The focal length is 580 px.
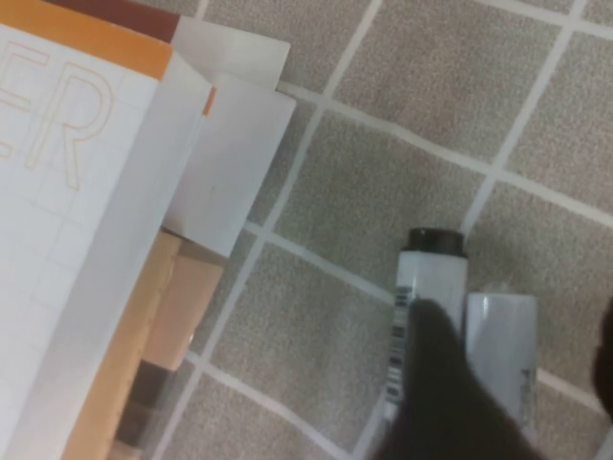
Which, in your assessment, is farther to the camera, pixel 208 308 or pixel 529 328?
pixel 208 308

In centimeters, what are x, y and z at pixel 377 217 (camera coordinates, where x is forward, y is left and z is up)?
(15.2, -2.1, 0.5)

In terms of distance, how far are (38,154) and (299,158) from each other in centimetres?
6.6

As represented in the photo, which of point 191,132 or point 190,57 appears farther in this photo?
point 190,57

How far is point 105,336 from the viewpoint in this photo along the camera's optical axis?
0.442ft

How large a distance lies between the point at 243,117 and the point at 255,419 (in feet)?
0.274

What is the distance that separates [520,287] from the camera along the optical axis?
140 millimetres

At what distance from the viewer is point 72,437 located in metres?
0.144

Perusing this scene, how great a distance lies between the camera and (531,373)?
12.9cm

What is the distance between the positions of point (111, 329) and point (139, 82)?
0.189ft

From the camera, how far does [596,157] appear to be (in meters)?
0.139

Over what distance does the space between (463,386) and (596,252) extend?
0.075m

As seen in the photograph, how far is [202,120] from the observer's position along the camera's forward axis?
141 millimetres

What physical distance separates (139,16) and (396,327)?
0.125 metres

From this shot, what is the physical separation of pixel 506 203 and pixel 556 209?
0.011 m

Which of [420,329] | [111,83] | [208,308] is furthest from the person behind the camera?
[208,308]

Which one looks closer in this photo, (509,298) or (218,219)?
(509,298)

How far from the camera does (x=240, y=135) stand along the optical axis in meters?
0.164

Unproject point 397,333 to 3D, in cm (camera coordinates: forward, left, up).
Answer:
(14.1, -2.4, -2.4)

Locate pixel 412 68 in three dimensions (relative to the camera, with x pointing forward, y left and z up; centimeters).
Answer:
(15.5, -3.0, 4.5)

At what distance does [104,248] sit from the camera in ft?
0.418

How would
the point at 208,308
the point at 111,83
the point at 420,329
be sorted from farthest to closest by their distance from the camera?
the point at 208,308 > the point at 111,83 > the point at 420,329

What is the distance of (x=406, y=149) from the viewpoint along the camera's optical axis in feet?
0.500
